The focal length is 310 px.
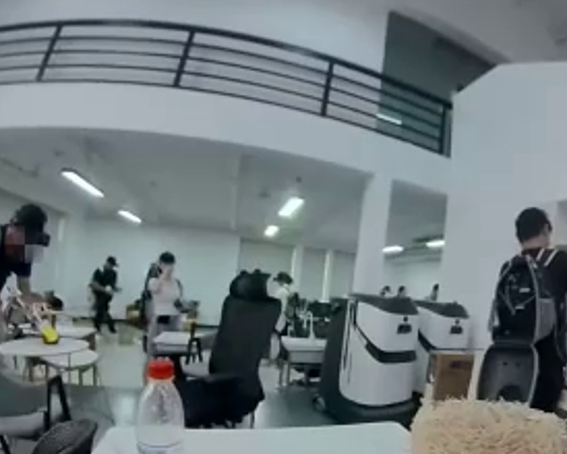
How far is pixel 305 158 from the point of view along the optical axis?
10.667 feet

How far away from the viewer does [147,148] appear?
3.749 meters

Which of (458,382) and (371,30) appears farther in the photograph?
(371,30)

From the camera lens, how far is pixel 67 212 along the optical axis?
17.686 feet

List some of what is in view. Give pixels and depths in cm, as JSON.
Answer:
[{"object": "scrubber", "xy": [491, 440], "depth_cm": 7.9}]

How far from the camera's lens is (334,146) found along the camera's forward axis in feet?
10.743

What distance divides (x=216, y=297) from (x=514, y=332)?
518.4cm

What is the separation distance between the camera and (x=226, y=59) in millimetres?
3346

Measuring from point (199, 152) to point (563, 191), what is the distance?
3421 millimetres

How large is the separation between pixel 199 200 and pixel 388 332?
4.140 metres

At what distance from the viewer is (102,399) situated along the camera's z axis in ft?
7.841

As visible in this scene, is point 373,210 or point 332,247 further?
point 332,247

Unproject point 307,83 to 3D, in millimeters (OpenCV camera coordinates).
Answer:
(218, -1569, 3472)

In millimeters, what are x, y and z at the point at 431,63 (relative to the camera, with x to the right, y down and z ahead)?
(2061, -2572, 4353)

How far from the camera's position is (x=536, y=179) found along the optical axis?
213.5 cm

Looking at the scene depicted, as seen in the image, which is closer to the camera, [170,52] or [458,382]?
[458,382]

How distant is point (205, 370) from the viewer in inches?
74.68

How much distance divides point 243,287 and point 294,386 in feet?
6.417
